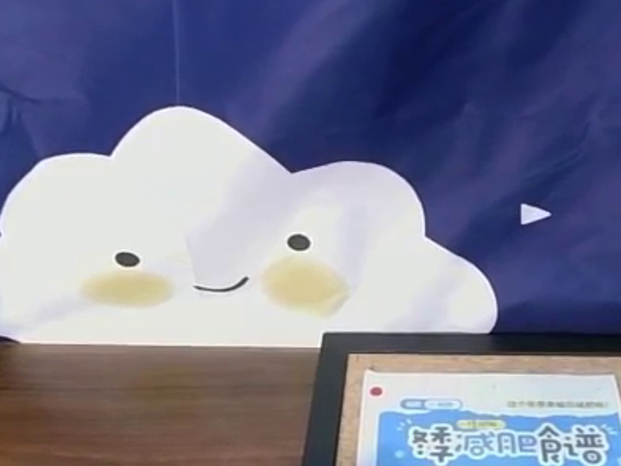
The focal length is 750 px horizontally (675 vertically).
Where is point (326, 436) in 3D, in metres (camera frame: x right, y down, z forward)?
(0.011, 0.178, 0.582)

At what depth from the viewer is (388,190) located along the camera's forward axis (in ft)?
1.95

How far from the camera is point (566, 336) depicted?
64.4 cm

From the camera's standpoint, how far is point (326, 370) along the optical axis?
0.65 metres

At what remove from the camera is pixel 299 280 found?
2.181ft

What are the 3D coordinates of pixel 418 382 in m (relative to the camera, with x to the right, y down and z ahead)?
(0.091, 0.139, 0.622)

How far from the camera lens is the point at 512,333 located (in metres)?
0.65

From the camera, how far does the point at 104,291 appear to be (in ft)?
2.18

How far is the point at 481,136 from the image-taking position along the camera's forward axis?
1.827ft

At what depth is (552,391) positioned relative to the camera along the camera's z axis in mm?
597

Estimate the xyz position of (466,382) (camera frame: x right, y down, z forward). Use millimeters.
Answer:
(131, 138, 619)

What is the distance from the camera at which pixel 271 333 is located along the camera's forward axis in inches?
27.64
